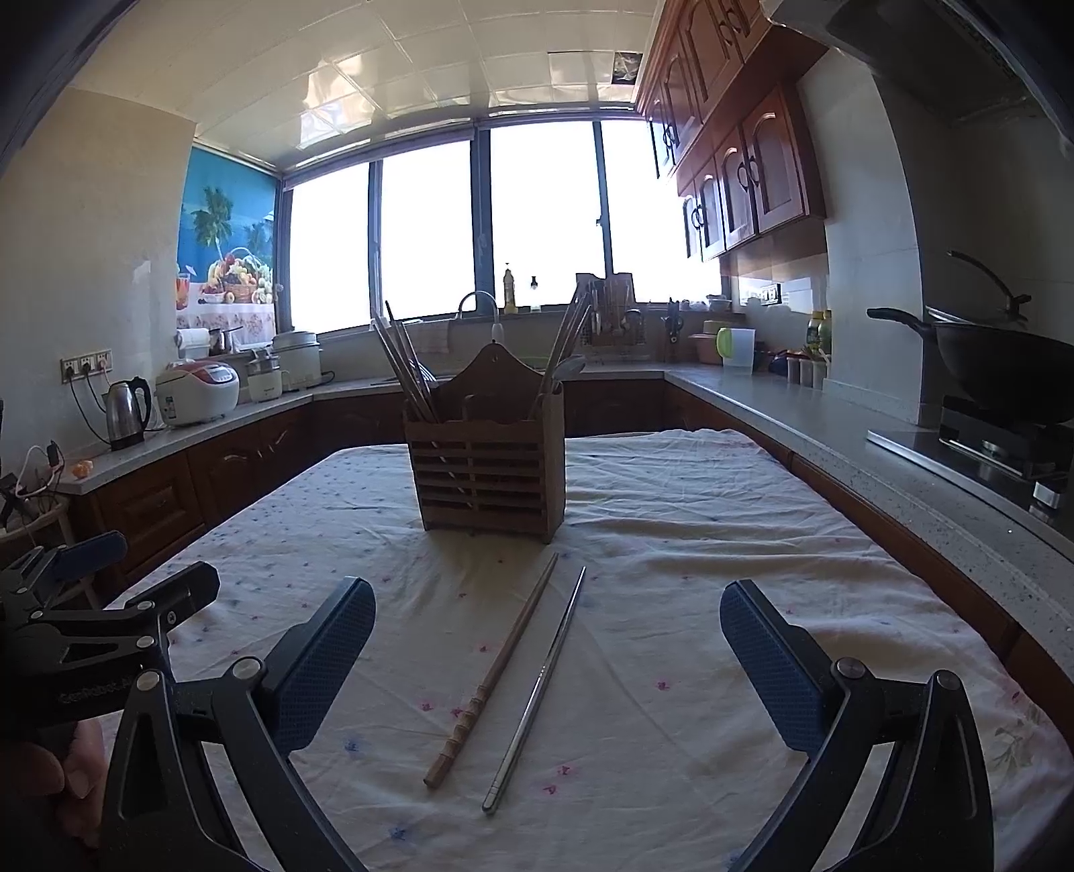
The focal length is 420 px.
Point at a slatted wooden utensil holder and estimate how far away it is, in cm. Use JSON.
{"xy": [490, 467], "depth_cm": 38.1}
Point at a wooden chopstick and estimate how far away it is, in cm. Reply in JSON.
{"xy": [468, 719], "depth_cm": 18.4}
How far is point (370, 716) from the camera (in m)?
0.185
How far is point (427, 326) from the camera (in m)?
1.954
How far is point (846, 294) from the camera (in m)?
0.716
